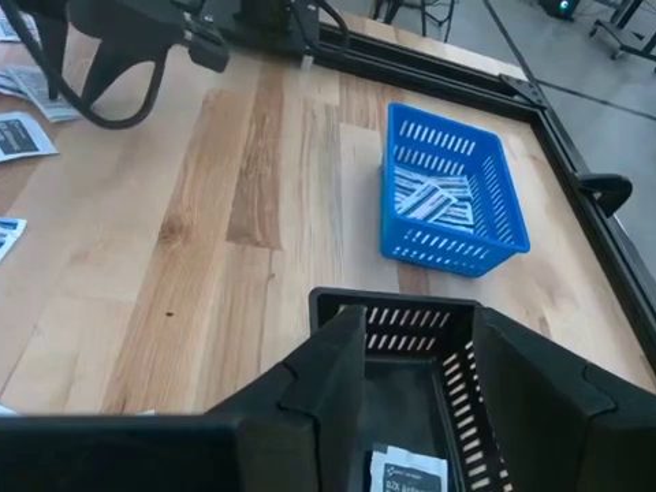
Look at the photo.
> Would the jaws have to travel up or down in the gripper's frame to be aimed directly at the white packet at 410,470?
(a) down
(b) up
(a)
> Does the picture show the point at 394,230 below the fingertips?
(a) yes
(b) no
(b)
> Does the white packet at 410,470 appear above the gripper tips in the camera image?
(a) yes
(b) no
(b)
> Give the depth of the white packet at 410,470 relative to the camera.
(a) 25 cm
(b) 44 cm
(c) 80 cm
(a)
